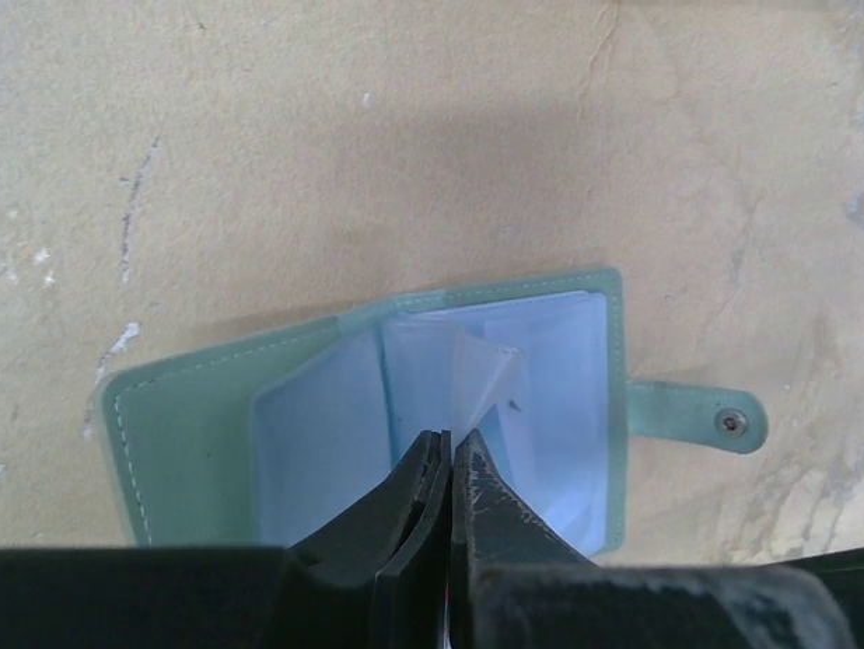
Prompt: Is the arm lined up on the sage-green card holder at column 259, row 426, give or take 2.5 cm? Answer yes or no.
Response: no

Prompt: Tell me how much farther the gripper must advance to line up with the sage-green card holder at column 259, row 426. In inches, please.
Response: 0.5 in from the fingertips.

